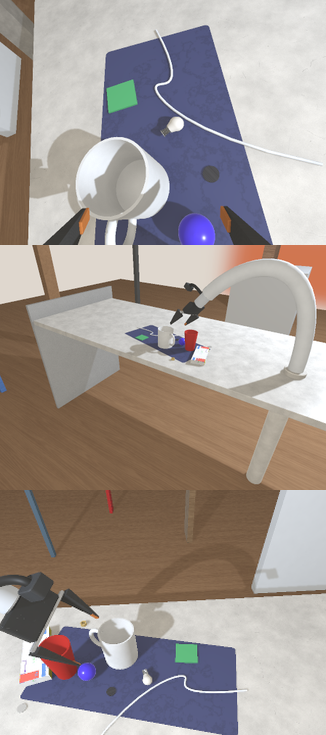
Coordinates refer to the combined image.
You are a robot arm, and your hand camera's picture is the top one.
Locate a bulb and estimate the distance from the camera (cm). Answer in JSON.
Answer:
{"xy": [173, 125], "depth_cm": 28.8}

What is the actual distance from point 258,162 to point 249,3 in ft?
0.97

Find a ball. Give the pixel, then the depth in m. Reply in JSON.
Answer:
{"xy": [196, 234], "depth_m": 0.212}

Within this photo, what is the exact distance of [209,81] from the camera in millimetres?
326

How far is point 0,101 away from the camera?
137.9cm

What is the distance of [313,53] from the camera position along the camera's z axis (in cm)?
30.3

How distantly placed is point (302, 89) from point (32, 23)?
5.861 ft

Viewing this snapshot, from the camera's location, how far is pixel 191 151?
11.30 inches

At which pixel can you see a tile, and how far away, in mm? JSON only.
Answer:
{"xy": [121, 96], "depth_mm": 351}

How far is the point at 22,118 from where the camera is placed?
146.5cm

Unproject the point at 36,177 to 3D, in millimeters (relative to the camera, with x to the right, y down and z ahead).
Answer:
(-213, 90, 331)

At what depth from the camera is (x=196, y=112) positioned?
12.18 inches

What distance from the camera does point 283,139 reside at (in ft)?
0.87

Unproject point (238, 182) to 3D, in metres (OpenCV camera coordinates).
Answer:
(0.093, 0.073, 0.259)

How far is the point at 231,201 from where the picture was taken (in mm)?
252

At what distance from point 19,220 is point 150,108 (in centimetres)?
128.2

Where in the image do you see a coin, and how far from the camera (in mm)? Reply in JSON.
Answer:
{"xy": [211, 174], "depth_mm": 268}

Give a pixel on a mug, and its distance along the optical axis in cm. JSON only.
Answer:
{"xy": [119, 188], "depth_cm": 28.6}
